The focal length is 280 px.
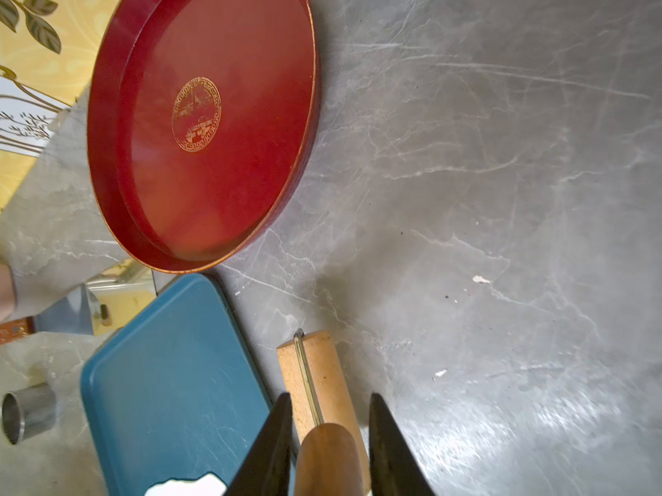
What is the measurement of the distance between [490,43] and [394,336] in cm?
19.8

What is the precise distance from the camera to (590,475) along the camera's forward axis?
16.8cm

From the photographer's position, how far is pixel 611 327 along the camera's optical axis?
0.164 meters

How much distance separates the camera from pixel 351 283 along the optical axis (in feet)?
0.733

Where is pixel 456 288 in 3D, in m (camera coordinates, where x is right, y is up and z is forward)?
(0.087, -0.026, 0.195)

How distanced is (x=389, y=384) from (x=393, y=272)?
3.12 inches

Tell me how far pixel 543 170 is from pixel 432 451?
19.2 cm

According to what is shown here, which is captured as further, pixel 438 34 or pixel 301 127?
pixel 301 127

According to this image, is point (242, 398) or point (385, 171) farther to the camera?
point (242, 398)

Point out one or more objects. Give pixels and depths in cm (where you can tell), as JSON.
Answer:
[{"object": "roller", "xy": [314, 370]}, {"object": "board", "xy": [168, 377], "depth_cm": 30.1}]

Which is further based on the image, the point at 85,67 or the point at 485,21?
the point at 85,67

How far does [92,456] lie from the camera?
36.8 cm

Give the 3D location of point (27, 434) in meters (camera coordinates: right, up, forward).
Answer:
(-0.426, -0.243, 0.380)

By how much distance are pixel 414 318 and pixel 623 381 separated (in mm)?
116

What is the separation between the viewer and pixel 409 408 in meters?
0.207

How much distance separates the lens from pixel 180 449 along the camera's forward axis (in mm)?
291

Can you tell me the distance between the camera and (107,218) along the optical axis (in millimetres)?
309

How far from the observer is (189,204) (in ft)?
0.960
